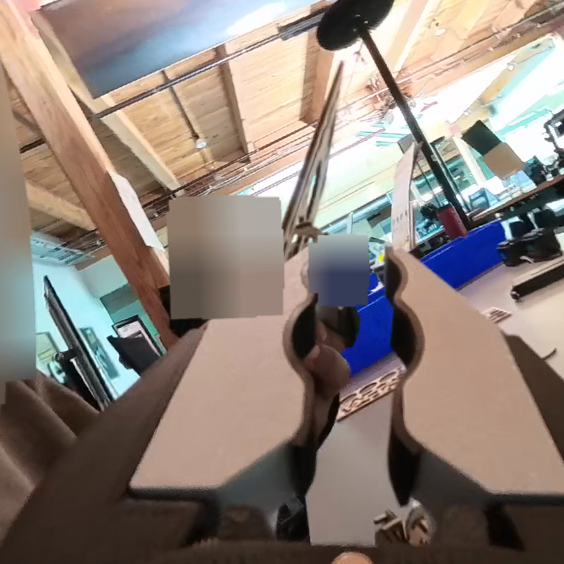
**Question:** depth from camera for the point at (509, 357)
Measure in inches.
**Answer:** 3.1

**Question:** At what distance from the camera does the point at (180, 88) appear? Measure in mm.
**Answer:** 4788

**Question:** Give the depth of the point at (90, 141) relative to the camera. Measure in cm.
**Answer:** 230.3

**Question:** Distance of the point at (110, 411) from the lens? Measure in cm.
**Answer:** 8.2

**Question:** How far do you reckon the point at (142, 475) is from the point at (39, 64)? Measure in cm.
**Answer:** 268.1

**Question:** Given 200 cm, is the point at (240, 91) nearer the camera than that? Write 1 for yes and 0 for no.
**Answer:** 0

